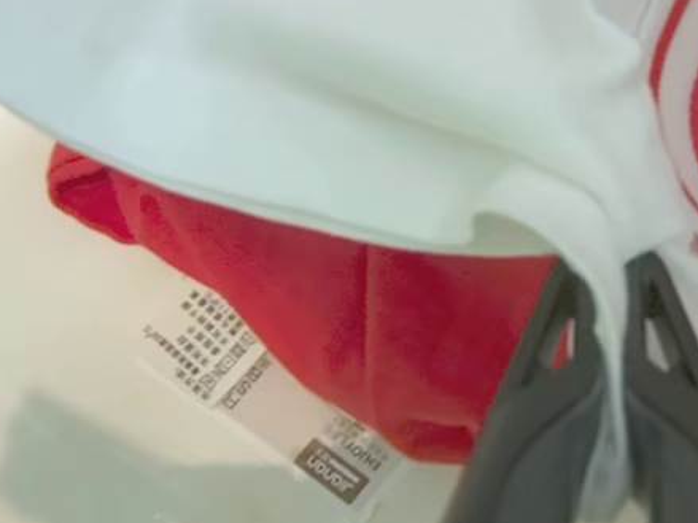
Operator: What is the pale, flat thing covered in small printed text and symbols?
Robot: a clothing label
Operator: Give the depth of the paper label at [269, 406] relative to the camera. Report lengths in centimetres. Say it as you would aloud.
Robot: nineteen centimetres
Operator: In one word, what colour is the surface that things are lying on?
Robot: white
Operator: So how far is the point at [5, 229] from the point at [283, 422]? Report lengths in centimetres. Say it as you would aloud.
Robot: seven centimetres
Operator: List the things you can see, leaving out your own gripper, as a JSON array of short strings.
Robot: ["white cloth", "red fabric item", "printed label", "red and white item"]
Operator: Less than 11 centimetres between the lens and the point at [442, 318]? Return a boolean.
Robot: false
